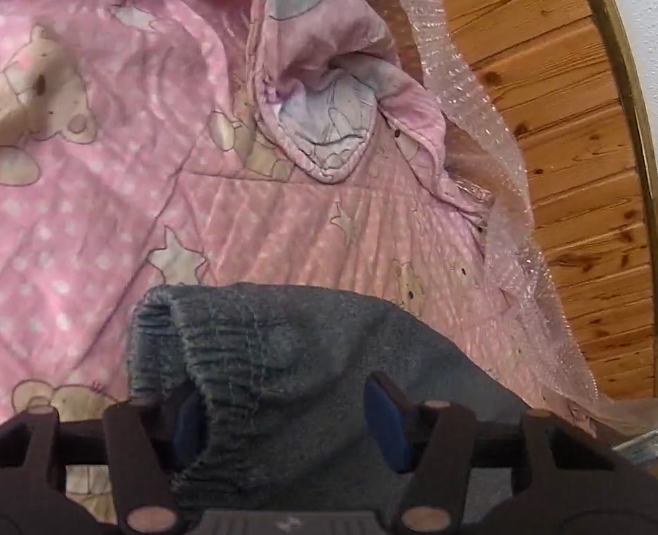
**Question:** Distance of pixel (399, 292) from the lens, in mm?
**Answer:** 323 mm.

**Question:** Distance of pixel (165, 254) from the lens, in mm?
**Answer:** 173 mm.

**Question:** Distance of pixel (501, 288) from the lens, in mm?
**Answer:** 509 mm.

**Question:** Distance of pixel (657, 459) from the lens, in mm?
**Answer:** 996 mm.

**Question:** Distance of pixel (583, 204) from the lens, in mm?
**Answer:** 466 mm.

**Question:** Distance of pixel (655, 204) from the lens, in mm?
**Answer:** 439 mm.

